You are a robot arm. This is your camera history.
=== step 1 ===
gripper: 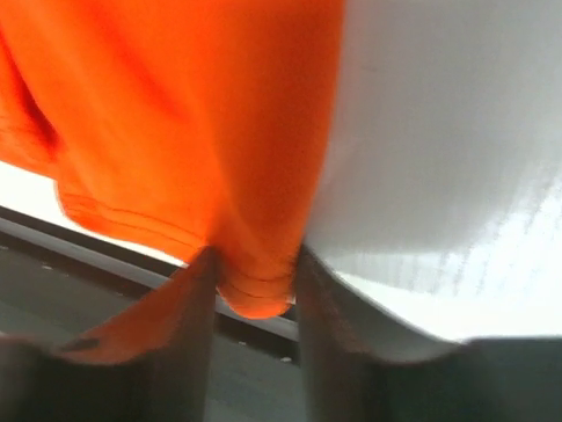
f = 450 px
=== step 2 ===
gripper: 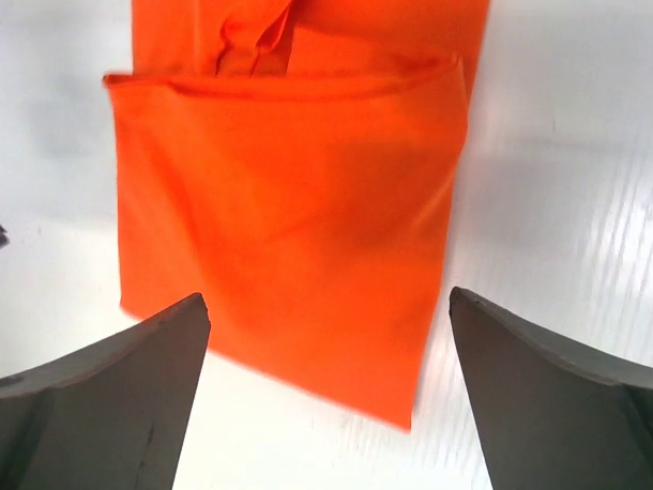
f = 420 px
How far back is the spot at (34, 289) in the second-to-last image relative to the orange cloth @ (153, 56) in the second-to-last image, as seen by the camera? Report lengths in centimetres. 17
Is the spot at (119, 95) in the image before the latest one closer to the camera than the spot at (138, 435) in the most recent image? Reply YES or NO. NO
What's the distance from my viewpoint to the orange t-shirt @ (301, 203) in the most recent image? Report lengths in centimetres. 24
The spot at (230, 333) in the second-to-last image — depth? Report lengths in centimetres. 22
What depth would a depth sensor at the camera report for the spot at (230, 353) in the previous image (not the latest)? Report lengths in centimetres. 22
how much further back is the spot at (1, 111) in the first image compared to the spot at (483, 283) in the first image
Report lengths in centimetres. 3
